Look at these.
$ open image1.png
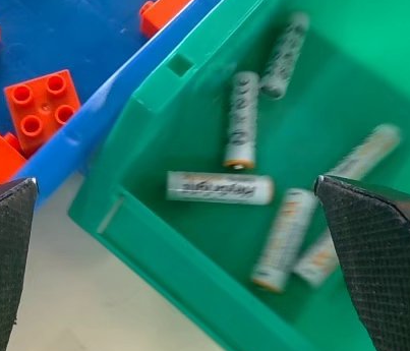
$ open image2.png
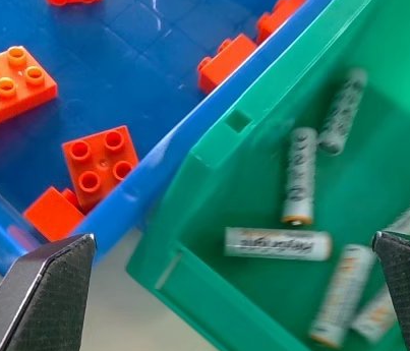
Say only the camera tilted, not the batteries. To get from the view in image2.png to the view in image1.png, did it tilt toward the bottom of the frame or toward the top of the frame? Toward the bottom of the frame.
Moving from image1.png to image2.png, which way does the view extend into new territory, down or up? Up.
